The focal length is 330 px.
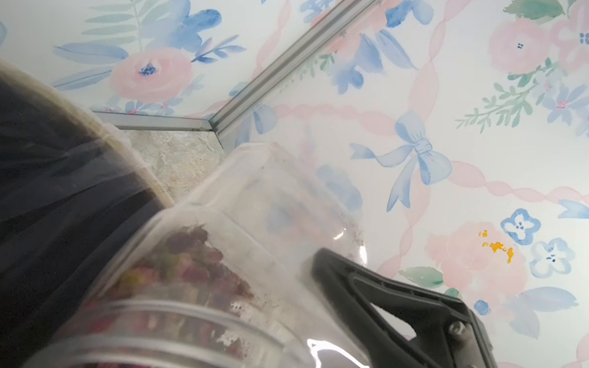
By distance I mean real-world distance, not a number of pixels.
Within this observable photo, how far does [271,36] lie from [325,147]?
0.23m

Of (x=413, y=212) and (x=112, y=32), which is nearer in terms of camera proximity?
(x=112, y=32)

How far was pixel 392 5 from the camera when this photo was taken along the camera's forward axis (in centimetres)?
63.6

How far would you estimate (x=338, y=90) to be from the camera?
2.282 feet

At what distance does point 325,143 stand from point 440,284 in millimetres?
371

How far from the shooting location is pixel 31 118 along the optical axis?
174 millimetres

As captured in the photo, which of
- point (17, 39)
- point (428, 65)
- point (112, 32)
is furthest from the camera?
point (428, 65)

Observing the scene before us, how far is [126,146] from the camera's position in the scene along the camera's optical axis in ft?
0.62

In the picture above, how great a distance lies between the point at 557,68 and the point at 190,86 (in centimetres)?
64.0

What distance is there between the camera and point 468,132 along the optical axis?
1.962ft

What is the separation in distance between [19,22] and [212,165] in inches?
13.99

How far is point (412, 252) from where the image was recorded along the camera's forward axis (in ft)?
2.18

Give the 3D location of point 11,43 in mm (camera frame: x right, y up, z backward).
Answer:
(-293, 136, -388)

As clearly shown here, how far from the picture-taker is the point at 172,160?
23.90 inches

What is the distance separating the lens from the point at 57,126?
178 mm

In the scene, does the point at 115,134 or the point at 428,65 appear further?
the point at 428,65

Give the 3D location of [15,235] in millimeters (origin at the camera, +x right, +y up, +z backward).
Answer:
(-165, -30, -212)

